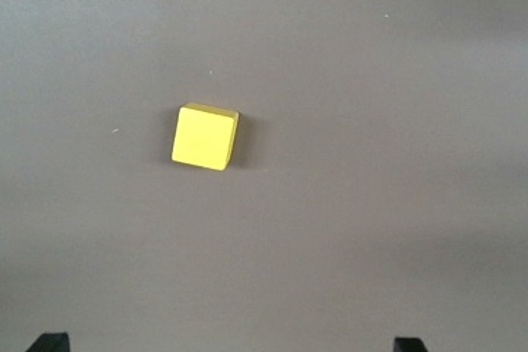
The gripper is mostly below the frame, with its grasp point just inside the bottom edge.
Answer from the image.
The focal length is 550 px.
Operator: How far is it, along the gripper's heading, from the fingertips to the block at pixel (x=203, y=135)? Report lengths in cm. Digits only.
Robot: 33
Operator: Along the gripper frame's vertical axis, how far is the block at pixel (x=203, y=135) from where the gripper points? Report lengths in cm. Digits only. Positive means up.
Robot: 4
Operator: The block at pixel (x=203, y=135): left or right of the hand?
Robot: left
